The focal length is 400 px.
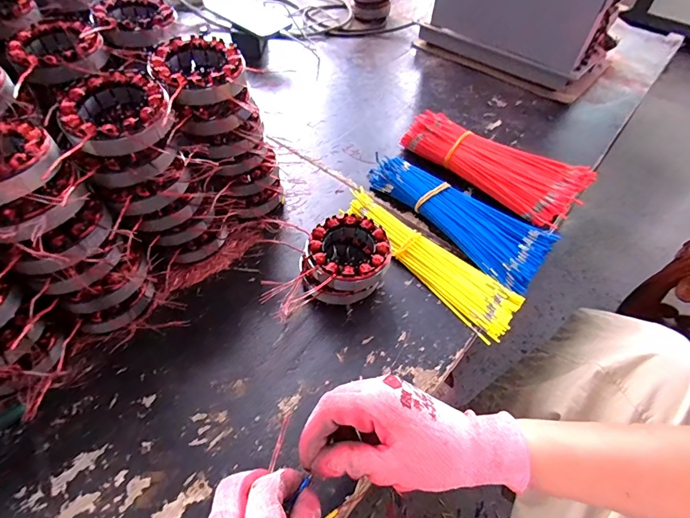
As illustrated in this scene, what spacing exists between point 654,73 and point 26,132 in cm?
104.0

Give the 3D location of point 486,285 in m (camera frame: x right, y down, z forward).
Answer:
(0.158, 0.030, 0.444)

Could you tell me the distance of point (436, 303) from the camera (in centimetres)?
44.2

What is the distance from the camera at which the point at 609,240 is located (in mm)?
1254

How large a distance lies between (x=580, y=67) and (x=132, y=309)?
809 mm

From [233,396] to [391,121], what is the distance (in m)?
0.509

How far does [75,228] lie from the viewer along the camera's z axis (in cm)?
32.9

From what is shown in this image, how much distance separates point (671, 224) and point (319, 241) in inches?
62.59

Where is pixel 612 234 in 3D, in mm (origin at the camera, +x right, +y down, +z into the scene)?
(852, -77, 1267)

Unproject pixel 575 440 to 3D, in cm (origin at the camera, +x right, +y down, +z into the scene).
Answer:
(16.6, 13.0, 28.6)

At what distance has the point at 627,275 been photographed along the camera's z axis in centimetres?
117.6

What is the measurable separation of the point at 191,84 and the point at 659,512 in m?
0.497

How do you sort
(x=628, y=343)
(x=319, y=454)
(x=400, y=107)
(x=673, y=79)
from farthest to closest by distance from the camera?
(x=673, y=79)
(x=400, y=107)
(x=628, y=343)
(x=319, y=454)

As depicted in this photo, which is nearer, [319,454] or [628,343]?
[319,454]

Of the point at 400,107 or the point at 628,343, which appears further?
the point at 400,107

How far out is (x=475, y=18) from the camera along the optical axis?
0.743 m

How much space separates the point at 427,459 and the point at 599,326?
39.6 centimetres

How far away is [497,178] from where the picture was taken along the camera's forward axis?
1.732ft

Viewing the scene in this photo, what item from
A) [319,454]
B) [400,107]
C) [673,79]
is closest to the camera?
[319,454]

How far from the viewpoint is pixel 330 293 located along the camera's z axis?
41.5cm

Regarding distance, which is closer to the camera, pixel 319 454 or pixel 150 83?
pixel 319 454

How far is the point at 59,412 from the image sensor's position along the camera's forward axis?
1.182 feet

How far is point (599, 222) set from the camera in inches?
50.65
